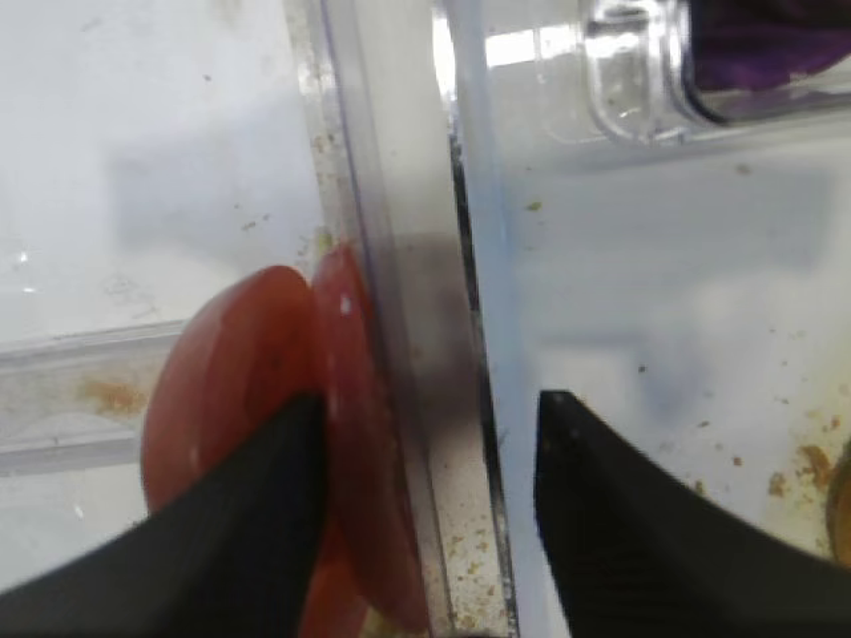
Measure the gap from the fingertips to the tomato slice at [364, 457].
Answer: 1.4 centimeters
